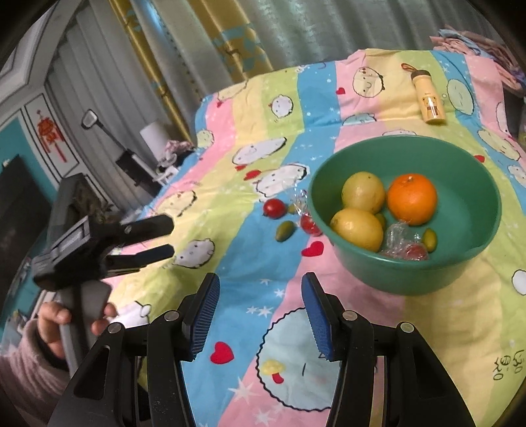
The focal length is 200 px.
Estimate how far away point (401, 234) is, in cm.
16.3
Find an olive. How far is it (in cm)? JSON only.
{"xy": [284, 231], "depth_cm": 26.4}
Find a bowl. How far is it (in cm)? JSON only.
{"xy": [408, 273], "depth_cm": 10.8}
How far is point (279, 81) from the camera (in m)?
0.522
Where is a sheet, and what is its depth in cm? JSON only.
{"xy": [250, 269], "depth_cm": 25.2}
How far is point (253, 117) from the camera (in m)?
0.611
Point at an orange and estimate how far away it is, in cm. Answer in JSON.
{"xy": [412, 199], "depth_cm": 16.6}
